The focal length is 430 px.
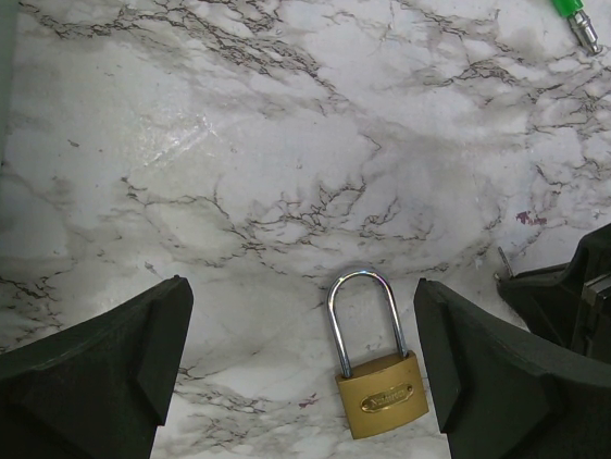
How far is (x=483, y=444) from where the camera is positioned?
0.286ft

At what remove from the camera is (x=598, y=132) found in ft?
0.989

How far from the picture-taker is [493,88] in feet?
0.936

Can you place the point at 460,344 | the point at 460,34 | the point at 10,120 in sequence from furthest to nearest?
1. the point at 460,34
2. the point at 10,120
3. the point at 460,344

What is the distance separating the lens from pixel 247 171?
0.266m

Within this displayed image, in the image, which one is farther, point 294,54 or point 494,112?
point 494,112

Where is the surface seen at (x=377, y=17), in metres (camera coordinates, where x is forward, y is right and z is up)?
(0.268, 0.046, 0.134)

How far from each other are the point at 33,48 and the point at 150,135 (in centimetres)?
7.5

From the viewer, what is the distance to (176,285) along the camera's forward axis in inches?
5.38

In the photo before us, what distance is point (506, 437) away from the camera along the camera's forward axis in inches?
2.98

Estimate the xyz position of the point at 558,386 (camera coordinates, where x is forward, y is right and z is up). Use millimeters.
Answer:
(60, 37, -23)

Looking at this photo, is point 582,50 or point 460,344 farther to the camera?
point 582,50

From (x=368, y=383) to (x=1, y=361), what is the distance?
9.19 inches

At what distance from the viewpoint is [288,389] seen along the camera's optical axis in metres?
0.286

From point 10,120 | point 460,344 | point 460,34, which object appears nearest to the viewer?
point 460,344

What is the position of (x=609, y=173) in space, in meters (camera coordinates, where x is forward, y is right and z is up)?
(0.307, 0.227, 0.042)

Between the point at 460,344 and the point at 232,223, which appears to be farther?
the point at 232,223

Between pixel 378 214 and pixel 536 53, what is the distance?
0.157 metres

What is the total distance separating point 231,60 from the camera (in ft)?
0.844

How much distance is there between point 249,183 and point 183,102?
6.1 centimetres

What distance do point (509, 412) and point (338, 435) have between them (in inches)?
9.76

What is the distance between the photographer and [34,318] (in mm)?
256

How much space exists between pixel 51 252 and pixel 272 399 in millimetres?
165
